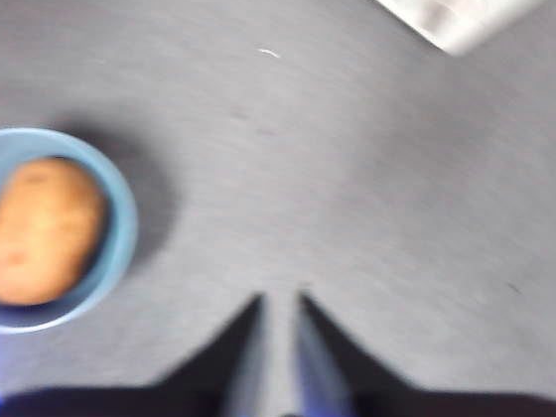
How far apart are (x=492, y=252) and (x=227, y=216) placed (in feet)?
0.74

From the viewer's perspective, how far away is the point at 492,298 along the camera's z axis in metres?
0.38

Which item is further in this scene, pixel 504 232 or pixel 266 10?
pixel 504 232

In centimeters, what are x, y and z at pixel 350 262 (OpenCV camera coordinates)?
(5.9, 4.4, 35.7)

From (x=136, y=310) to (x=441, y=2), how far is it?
0.990 feet

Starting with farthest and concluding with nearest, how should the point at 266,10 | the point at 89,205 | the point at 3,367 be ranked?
the point at 266,10
the point at 3,367
the point at 89,205

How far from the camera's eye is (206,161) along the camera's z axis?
1.124ft

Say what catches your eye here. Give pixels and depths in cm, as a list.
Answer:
- potato (40,230): 26.8 cm

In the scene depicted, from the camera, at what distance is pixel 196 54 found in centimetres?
34.4

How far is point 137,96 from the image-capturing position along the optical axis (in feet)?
1.10

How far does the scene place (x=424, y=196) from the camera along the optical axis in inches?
14.53

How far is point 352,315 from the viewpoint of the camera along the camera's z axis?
0.36m

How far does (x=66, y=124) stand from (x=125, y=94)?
0.155 ft

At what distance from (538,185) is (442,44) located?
0.15 metres

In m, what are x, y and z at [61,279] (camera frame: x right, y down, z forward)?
(-0.133, 0.044, 0.277)

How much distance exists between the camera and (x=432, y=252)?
1.209ft

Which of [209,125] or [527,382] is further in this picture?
[527,382]

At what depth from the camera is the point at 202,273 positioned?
1.112ft
